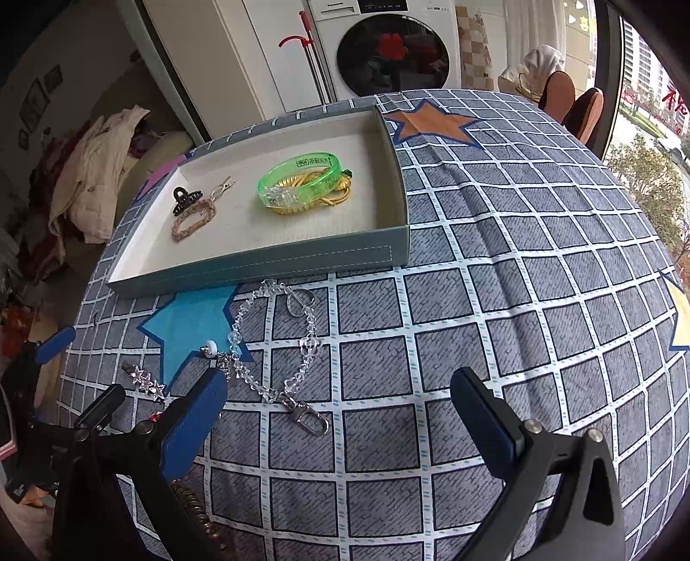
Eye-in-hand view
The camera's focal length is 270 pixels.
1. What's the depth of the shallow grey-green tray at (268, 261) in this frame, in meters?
In camera coordinates, the shallow grey-green tray at (268, 261) has a depth of 0.164 m.
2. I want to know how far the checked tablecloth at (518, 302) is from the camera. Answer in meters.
The z-distance from the camera to the checked tablecloth at (518, 302) is 0.136 m.
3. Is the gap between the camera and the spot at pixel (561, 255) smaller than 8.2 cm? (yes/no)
no
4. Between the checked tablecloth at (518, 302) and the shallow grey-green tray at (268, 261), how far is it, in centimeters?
The Euclidean distance from the shallow grey-green tray at (268, 261) to the checked tablecloth at (518, 302) measures 16.0 cm.
